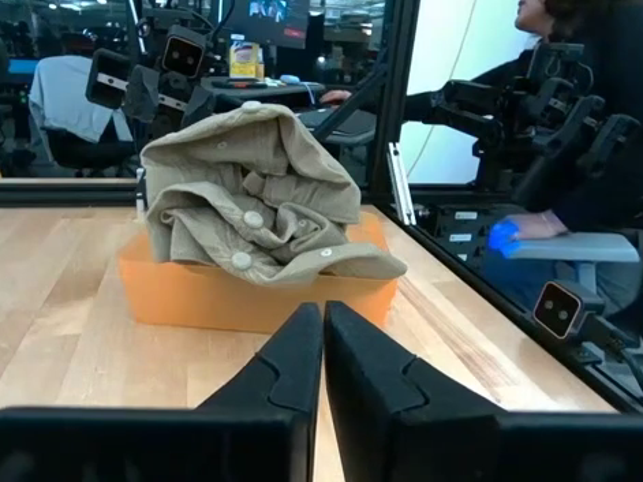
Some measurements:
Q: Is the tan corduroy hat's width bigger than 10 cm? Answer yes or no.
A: Yes
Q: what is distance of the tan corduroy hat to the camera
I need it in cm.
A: About 42.4 cm
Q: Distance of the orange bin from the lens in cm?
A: About 41.3 cm
